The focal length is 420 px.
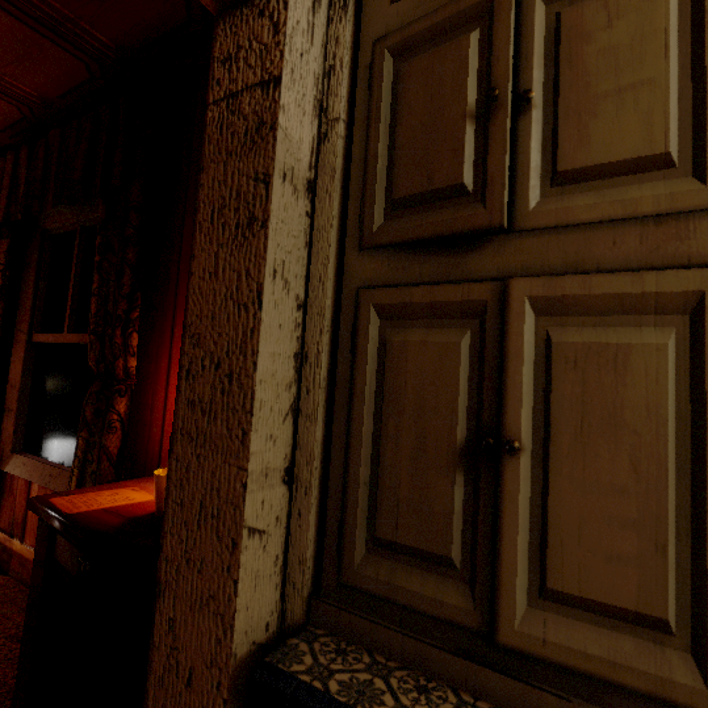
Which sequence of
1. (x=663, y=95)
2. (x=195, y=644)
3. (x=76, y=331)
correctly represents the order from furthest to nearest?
(x=76, y=331) → (x=195, y=644) → (x=663, y=95)

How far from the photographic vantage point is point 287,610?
87 cm

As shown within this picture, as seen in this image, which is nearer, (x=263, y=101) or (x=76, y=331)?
(x=263, y=101)

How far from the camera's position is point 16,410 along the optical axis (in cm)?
263

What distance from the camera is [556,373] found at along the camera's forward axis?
2.21 feet

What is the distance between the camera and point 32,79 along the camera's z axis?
2358 millimetres

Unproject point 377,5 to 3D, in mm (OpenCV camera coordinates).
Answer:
(52, -789, 932)

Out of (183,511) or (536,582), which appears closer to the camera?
(536,582)

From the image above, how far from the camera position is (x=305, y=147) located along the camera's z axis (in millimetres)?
886

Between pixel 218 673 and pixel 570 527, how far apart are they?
2.15 feet

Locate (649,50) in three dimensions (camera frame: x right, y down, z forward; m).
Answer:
(0.46, -0.47, 0.66)

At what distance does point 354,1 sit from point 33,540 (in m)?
3.02

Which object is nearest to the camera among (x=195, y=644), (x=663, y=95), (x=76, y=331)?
(x=663, y=95)

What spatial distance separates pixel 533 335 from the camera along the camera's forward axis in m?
0.71

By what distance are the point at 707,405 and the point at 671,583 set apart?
0.25 m

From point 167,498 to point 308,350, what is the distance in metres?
0.42

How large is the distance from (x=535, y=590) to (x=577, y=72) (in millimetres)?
848

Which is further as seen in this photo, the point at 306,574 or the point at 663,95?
the point at 306,574

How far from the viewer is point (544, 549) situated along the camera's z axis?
666mm

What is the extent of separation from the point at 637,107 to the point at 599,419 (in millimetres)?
489

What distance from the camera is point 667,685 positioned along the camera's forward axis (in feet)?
1.92

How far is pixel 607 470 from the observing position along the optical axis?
2.08 ft

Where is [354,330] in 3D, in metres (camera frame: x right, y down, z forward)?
(0.00, -0.05, 0.88)
